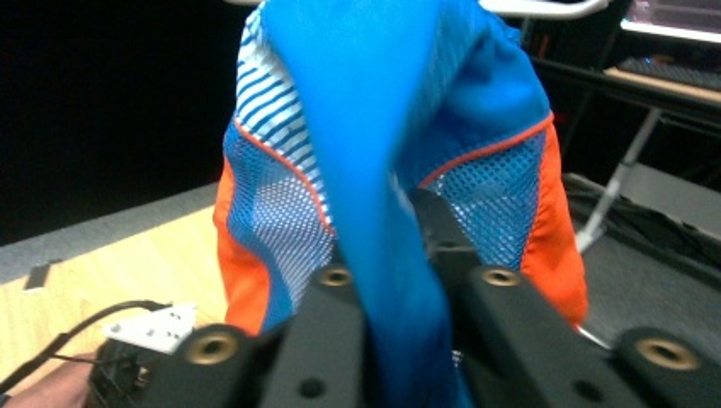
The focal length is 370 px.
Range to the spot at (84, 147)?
135.0cm.
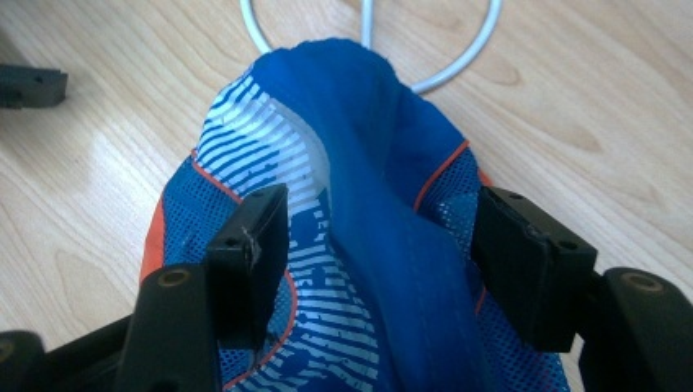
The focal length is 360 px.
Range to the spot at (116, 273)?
16.9cm.
